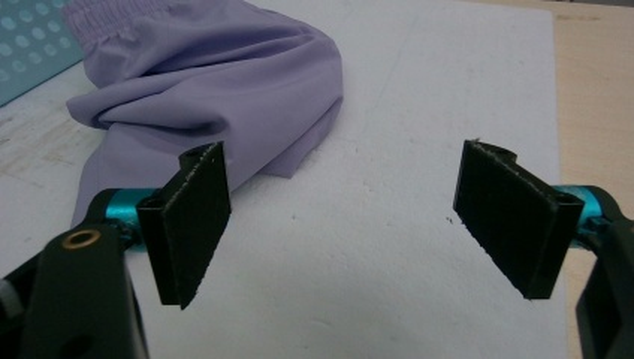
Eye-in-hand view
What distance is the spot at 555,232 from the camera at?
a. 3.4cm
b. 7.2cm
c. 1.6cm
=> b
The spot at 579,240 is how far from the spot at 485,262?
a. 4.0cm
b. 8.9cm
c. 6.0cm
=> b
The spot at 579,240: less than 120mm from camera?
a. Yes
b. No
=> a
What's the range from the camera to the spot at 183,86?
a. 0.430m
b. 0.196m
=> b
